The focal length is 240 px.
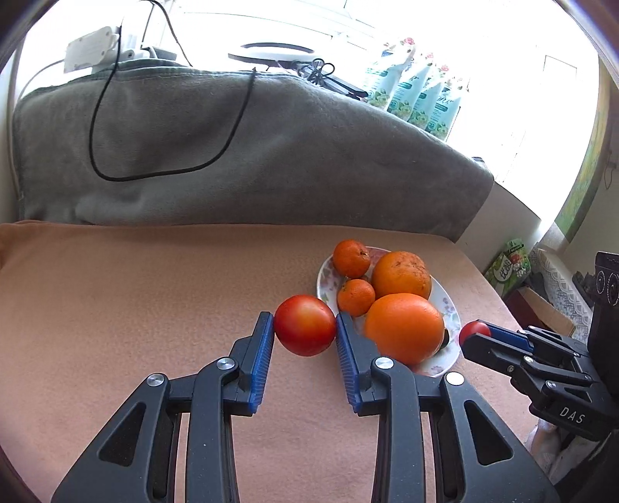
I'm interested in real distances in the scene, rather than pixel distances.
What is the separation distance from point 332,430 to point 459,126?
5.213 ft

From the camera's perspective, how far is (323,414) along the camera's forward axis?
0.154 meters

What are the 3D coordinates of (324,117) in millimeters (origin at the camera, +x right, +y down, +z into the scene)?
(20, -146, 217)

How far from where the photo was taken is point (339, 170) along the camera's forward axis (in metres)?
0.263

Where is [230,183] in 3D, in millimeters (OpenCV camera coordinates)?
(-76, -75, 227)

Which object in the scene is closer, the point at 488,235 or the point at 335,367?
the point at 335,367

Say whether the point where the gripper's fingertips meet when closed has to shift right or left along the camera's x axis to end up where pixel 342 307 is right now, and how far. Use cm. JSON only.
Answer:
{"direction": "right", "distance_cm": 3.5}

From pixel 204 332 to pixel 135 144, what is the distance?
19.5 cm

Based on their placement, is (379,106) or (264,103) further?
(379,106)

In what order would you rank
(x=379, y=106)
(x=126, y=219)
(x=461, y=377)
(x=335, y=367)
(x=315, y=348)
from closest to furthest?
(x=461, y=377)
(x=315, y=348)
(x=335, y=367)
(x=126, y=219)
(x=379, y=106)

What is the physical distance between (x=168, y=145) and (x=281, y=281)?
0.186 m

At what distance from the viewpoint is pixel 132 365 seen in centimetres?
13.7

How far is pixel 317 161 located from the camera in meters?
0.245

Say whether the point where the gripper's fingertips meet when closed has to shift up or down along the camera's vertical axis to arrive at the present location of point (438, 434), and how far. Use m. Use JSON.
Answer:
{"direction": "down", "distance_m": 0.023}

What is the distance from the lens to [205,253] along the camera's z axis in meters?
0.248

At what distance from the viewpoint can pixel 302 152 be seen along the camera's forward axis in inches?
9.13

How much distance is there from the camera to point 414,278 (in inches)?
8.77

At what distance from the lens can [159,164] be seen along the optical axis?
199 mm

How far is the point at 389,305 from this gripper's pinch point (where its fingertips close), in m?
0.092

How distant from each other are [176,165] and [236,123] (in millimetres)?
76

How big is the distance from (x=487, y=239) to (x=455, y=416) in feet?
2.238

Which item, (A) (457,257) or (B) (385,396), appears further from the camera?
(A) (457,257)

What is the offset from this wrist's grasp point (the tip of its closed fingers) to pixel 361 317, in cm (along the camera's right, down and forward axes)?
(5.4, 2.3, 9.0)

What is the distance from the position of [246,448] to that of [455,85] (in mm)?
726

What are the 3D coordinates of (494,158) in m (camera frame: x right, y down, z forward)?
(1.462, -0.761, 1.277)

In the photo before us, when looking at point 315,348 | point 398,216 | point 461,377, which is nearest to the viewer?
point 461,377

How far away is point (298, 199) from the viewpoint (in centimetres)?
27.1
